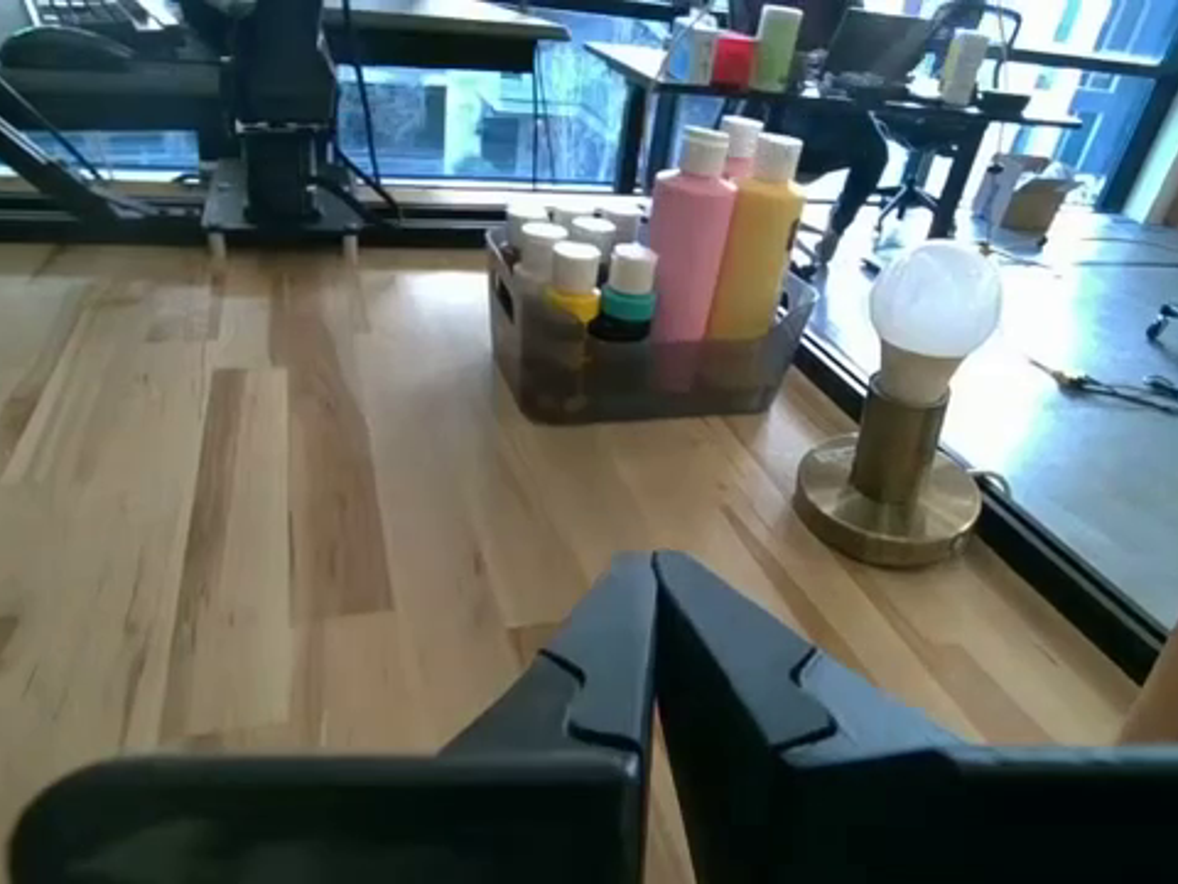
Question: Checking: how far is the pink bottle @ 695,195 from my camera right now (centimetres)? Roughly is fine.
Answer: 46 centimetres.

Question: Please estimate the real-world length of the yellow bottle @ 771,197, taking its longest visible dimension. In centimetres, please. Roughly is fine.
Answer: 12 centimetres.

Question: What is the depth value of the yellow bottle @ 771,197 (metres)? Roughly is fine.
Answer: 0.47 metres.

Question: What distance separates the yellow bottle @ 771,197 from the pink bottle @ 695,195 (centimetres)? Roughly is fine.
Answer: 5 centimetres.

